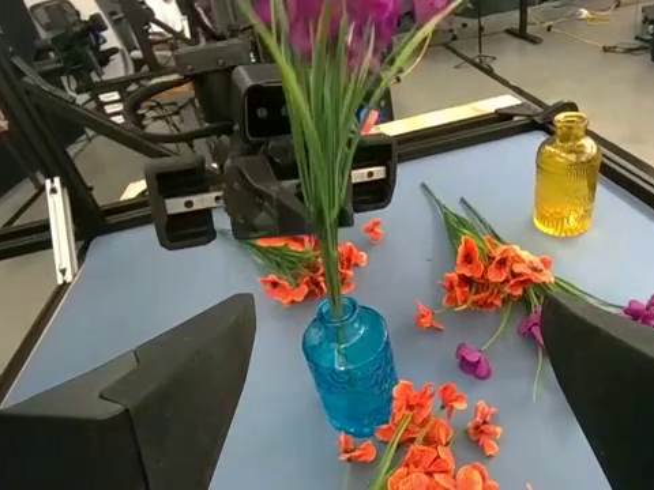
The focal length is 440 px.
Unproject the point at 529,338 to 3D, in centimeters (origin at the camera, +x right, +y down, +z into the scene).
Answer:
(18.0, 8.3, 37.8)

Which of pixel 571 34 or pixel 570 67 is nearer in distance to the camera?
pixel 570 67

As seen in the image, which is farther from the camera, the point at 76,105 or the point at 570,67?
the point at 570,67

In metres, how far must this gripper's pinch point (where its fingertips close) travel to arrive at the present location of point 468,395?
0.278

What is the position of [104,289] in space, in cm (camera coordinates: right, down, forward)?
(-28.4, 5.7, 59.4)

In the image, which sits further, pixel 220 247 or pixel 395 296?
pixel 220 247

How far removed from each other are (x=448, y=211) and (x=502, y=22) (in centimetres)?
514.2

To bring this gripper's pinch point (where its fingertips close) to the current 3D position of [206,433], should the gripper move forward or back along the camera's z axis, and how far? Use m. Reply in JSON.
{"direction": "back", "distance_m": 0.025}

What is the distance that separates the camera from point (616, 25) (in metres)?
3.954

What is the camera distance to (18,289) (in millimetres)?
2354

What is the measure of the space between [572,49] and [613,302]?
13.607 feet

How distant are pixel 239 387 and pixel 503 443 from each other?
11.17 inches

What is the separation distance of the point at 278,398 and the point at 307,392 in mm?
26

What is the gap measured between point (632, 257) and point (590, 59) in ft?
12.428

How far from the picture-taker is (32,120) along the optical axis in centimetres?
61.9

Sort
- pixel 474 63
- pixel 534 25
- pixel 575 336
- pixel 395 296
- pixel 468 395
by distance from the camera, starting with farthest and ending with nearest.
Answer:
pixel 534 25
pixel 474 63
pixel 395 296
pixel 468 395
pixel 575 336

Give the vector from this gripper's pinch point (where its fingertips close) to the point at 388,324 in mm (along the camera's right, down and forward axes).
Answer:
(41, 60, 323)

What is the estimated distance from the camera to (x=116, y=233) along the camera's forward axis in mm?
716

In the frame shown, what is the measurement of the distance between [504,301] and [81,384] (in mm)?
405

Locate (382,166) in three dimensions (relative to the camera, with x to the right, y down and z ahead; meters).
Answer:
(0.045, -0.063, 0.351)

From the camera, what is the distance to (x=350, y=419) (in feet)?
1.076

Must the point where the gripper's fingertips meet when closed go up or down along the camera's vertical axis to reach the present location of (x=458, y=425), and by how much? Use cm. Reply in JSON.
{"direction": "down", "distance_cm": 12.1}

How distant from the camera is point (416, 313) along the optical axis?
0.434 metres

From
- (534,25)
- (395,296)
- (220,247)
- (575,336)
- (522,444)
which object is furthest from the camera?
(534,25)

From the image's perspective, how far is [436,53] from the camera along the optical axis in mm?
4392

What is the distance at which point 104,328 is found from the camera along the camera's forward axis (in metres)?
0.528

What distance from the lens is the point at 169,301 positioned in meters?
0.540
